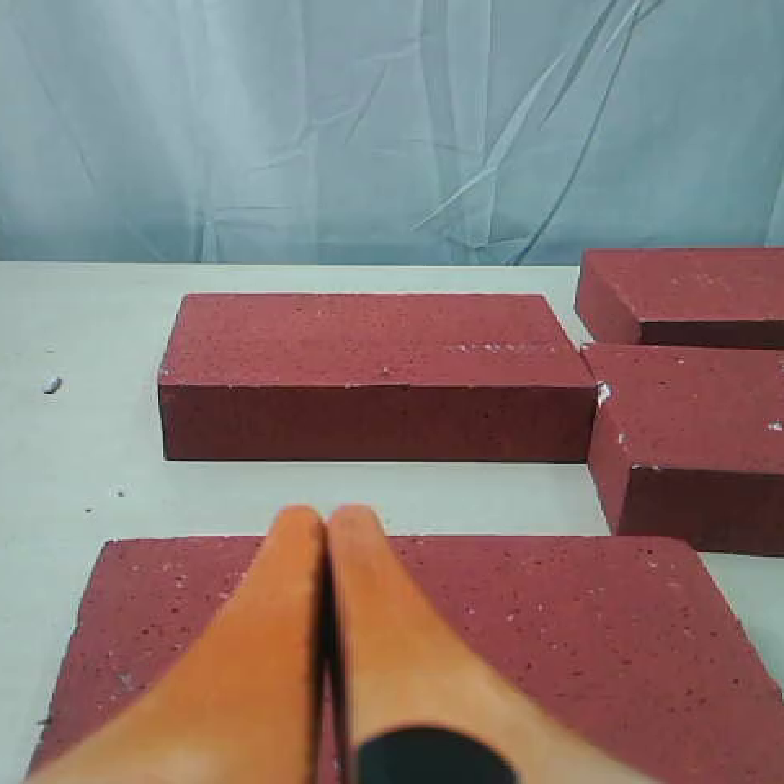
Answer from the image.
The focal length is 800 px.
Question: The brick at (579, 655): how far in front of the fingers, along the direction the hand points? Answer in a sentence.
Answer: The forward distance from the fingertips along the gripper's axis to the brick at (579, 655) is 12.3 centimeters.

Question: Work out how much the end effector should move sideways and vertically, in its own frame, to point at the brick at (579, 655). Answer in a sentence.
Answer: The sideways and vertical offset from the gripper's axis to the brick at (579, 655) is 8.8 centimeters to the right and 12.2 centimeters down.

